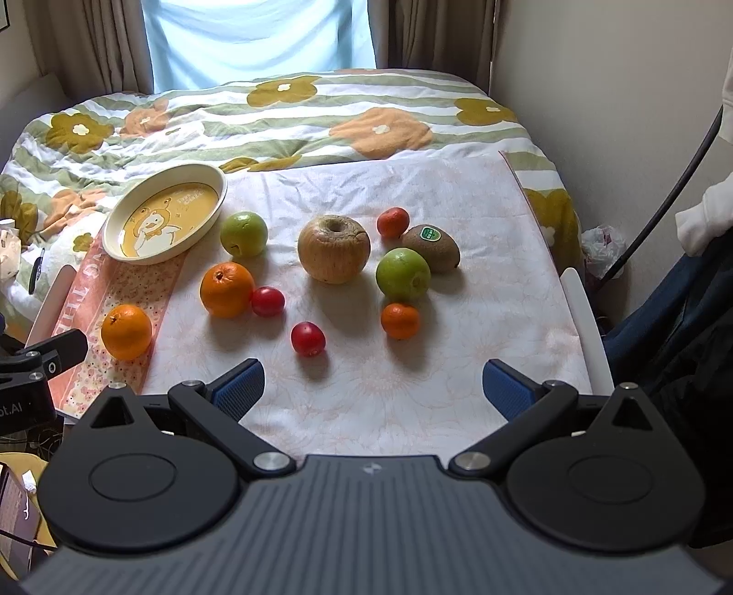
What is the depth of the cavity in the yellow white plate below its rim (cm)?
2.9 centimetres

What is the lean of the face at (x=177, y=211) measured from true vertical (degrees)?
90°

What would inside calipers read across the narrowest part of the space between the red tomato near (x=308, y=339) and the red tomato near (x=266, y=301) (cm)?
3.0 centimetres

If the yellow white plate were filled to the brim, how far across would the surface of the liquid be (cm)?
19.1 centimetres

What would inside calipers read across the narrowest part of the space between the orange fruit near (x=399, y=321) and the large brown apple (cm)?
4.4 centimetres

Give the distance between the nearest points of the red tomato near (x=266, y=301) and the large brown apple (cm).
3.4 centimetres

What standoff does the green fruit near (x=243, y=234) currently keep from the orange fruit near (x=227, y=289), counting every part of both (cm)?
3.7 centimetres

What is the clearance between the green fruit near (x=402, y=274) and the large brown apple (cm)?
1.2 centimetres

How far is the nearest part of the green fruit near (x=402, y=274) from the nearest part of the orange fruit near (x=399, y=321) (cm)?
1.2 centimetres

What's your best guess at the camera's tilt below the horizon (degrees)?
56°

